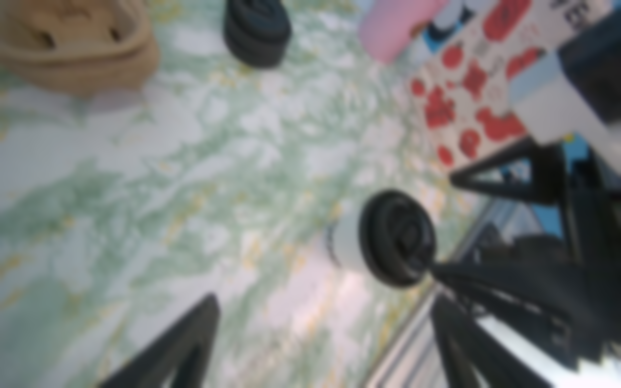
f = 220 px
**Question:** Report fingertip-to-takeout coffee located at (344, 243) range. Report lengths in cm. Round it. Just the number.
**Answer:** 14

